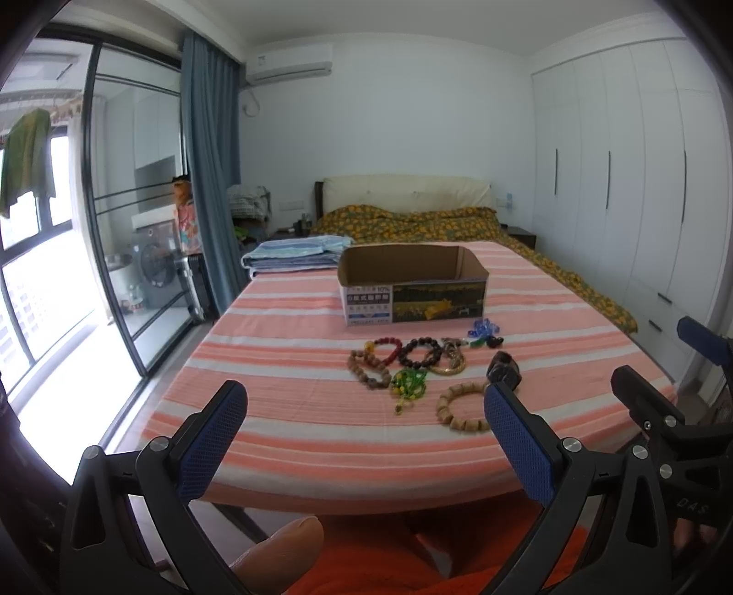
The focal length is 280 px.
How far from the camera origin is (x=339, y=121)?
7.654 ft

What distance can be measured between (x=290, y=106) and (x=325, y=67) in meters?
0.535

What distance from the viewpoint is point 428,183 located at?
2.479 m

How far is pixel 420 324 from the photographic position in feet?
1.721

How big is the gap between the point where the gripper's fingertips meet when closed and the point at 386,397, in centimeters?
25.0

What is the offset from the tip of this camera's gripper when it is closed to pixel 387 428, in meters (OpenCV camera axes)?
(0.028, 0.114, 0.182)

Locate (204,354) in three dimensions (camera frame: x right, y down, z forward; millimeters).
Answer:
(-290, 94, 448)

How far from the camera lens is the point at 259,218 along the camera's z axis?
2456 millimetres

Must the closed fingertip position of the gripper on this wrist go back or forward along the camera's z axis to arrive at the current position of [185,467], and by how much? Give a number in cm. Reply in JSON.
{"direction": "back", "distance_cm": 7.1}

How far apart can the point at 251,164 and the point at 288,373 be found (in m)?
2.798

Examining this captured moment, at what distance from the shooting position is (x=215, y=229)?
5.862ft

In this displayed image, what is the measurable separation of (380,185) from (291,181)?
0.894 metres

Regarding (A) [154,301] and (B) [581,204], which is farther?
(A) [154,301]

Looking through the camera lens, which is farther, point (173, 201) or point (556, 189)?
point (556, 189)

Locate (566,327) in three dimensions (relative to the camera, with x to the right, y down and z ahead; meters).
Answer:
(0.420, 0.050, 0.476)

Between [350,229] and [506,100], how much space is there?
7.481ft

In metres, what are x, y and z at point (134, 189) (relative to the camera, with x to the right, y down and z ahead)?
(-2.370, -1.168, 2.013)

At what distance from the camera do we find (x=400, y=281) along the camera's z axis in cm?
70.4

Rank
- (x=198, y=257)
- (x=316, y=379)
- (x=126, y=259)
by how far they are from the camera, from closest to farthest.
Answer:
(x=316, y=379) → (x=198, y=257) → (x=126, y=259)

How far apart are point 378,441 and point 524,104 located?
11.422 feet

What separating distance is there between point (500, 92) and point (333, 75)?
176.6cm

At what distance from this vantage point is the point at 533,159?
245.5 cm

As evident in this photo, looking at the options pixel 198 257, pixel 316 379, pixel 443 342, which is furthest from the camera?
pixel 198 257

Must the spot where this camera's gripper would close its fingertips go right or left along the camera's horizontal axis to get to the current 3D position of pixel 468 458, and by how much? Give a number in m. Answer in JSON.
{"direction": "right", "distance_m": 0.114}

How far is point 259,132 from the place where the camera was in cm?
235.2

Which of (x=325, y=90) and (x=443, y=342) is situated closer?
(x=443, y=342)

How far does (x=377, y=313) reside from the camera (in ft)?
1.716
